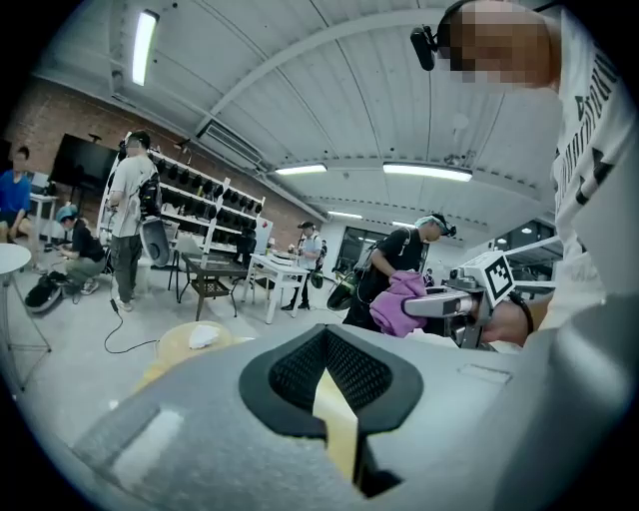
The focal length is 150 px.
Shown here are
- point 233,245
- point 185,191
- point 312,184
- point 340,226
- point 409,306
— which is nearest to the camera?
point 409,306

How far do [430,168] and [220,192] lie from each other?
11.638 feet

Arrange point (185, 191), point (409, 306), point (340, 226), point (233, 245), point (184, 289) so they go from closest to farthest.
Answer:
point (409, 306)
point (184, 289)
point (185, 191)
point (233, 245)
point (340, 226)

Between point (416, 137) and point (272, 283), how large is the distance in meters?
2.879

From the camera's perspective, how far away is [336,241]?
220.39 inches

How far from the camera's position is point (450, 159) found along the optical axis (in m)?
1.243

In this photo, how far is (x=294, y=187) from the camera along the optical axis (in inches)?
186.72

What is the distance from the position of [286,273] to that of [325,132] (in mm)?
2231

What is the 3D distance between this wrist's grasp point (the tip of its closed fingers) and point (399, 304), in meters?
0.146

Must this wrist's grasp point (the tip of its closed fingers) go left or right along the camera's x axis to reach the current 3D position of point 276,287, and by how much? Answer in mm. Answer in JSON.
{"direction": "left", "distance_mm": 604}

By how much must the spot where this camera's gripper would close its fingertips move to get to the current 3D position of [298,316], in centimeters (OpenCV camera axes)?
(-40.7, 104.0, 232.7)

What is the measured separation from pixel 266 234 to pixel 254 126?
2.536 metres

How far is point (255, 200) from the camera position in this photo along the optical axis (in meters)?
3.335

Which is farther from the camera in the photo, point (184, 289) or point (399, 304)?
point (184, 289)

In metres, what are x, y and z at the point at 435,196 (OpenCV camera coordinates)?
(2.395, -1.188, 2.632)

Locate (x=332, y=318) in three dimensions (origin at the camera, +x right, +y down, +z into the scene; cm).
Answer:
(22.0, 128.3, 277.8)

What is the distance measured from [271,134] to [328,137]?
1.110m

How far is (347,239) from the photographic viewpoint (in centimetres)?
556.4

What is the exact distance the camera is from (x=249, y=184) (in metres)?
3.662

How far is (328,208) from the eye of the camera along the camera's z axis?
17.596ft

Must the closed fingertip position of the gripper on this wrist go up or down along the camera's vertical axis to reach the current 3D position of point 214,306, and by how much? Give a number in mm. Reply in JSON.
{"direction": "down", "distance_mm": 709}

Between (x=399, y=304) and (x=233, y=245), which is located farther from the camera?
(x=233, y=245)

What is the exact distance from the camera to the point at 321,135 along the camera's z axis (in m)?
2.102

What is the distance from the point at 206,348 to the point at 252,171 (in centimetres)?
422.2

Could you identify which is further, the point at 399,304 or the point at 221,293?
the point at 221,293

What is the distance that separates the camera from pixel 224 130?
206.4cm

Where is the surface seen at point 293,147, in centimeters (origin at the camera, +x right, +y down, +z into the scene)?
(-56.1, -207.7, 260.4)
